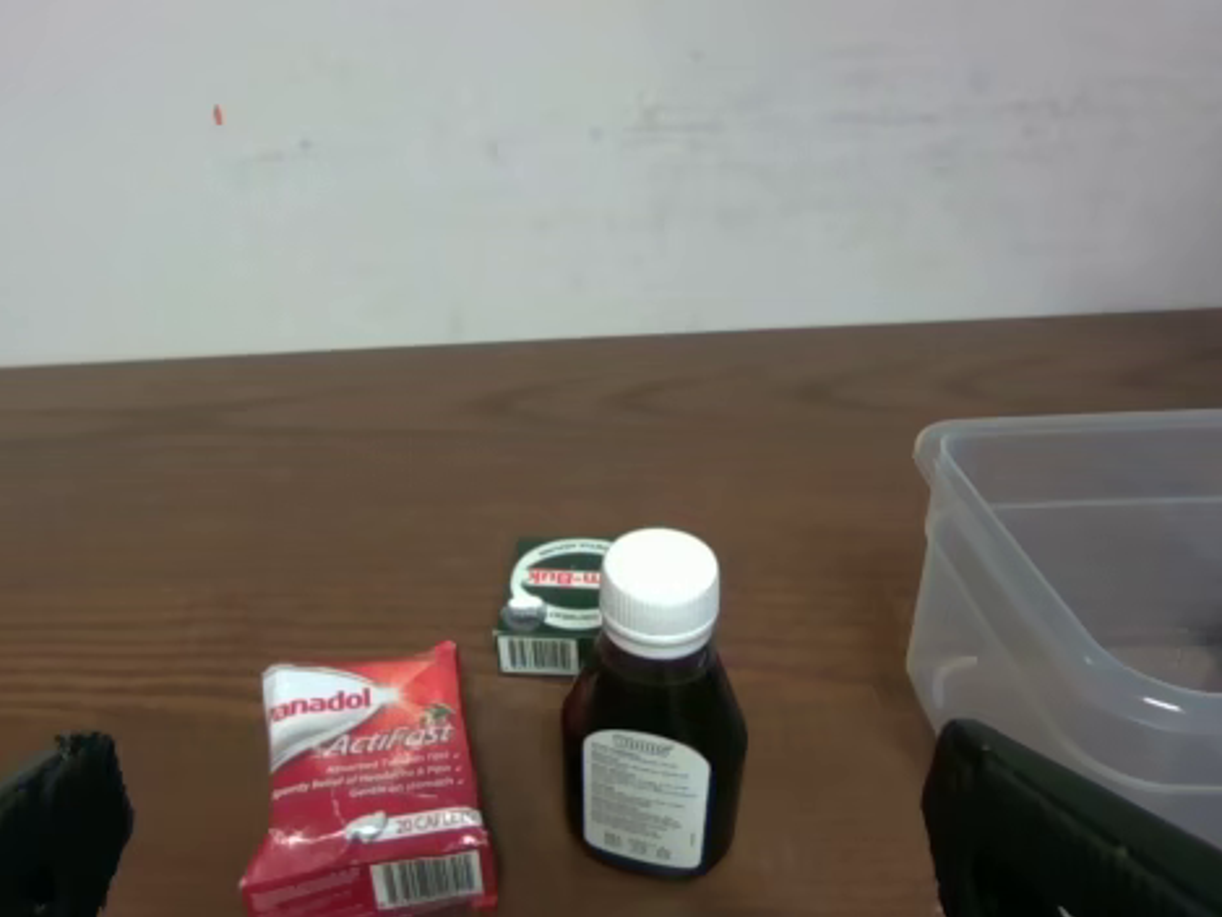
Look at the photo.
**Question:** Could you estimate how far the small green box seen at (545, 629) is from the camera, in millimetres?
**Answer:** 324 mm

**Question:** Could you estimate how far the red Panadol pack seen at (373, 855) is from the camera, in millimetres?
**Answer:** 237 mm

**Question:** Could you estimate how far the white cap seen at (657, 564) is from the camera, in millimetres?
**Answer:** 215 mm

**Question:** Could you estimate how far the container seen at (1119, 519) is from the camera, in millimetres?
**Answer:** 299 mm

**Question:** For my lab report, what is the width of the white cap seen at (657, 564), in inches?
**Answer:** 1.1 in

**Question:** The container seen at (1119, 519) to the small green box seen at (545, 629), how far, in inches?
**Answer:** 8.3 in

